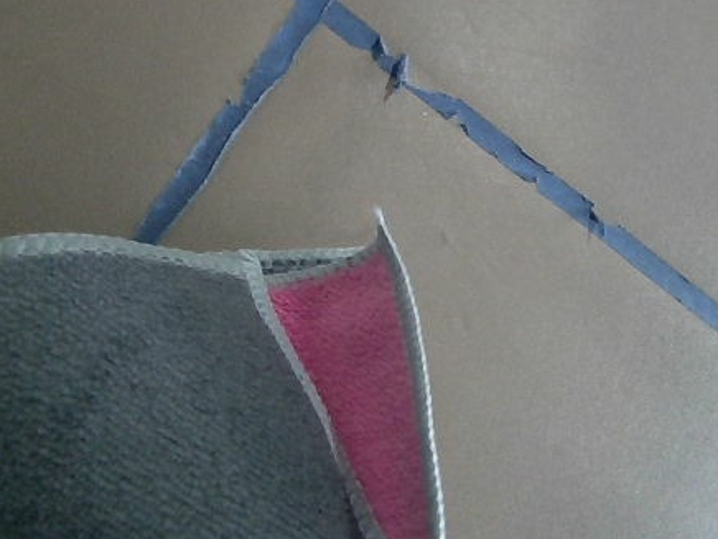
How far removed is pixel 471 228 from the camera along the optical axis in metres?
0.267

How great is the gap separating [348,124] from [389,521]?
12.9 centimetres

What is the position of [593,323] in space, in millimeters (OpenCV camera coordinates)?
(87, 20, 282)

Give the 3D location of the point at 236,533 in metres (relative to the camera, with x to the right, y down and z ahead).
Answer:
(-0.028, 0.059, 0.177)

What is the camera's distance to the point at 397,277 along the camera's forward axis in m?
0.217

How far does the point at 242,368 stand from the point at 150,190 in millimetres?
65

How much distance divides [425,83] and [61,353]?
0.494 ft

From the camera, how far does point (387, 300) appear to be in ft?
0.694

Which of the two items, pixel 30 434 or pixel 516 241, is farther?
pixel 516 241

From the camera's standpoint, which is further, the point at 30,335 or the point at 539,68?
the point at 539,68

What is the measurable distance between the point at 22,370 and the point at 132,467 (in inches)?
1.35

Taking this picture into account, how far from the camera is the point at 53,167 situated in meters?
0.217

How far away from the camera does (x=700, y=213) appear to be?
0.309 metres

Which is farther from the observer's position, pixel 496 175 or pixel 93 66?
pixel 496 175

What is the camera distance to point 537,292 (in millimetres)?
274

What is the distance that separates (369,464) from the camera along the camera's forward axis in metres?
0.190

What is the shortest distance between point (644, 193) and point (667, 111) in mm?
39

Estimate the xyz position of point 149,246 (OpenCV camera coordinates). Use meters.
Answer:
(-0.057, -0.006, 0.209)

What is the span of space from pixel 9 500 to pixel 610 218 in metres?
0.221

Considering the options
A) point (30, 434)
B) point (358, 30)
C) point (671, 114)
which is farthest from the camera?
point (671, 114)

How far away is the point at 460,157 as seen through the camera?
268mm

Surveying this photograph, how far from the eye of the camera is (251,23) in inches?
9.64

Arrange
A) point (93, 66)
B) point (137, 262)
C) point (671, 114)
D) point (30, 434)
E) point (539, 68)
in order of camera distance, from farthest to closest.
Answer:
point (671, 114) → point (539, 68) → point (93, 66) → point (137, 262) → point (30, 434)
